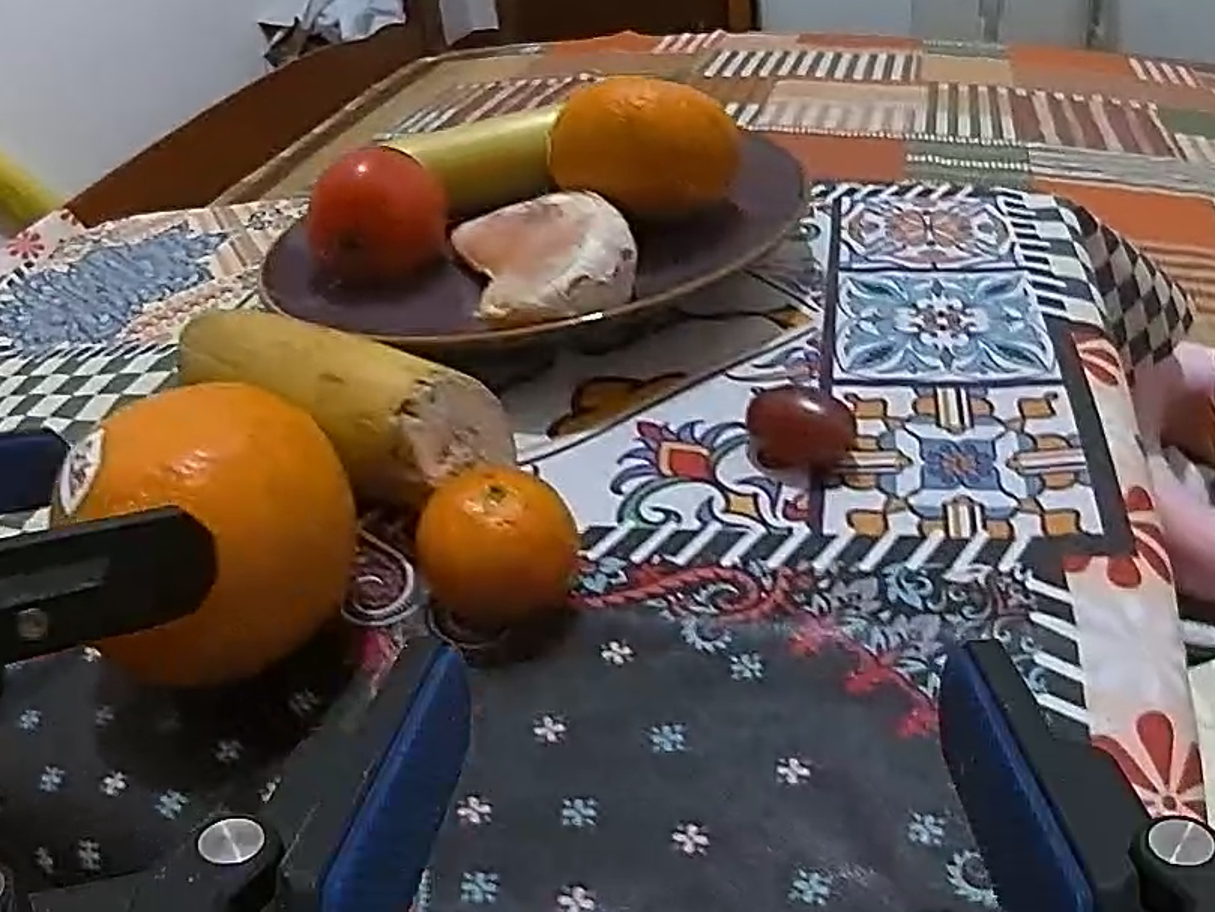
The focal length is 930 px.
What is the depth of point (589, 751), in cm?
16.4
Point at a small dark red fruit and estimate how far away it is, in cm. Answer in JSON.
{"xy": [796, 422], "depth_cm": 22.2}
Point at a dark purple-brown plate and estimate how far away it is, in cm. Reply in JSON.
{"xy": [771, 179], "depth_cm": 31.9}
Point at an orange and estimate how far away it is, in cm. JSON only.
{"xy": [238, 457], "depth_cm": 15.6}
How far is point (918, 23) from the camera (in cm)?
170.7
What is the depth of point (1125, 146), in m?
0.900
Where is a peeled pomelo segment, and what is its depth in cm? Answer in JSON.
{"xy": [545, 253], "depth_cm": 26.2}
